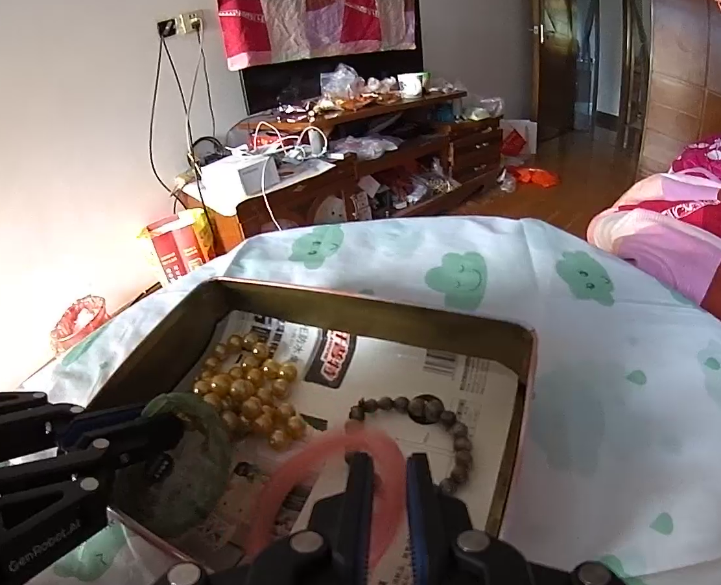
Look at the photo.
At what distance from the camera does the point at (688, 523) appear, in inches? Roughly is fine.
4 inches
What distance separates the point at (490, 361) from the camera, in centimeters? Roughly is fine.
20 centimeters
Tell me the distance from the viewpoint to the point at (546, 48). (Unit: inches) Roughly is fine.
94 inches
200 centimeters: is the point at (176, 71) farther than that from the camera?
No
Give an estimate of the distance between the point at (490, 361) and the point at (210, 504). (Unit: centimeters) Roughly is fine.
16 centimeters
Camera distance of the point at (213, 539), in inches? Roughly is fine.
6 inches
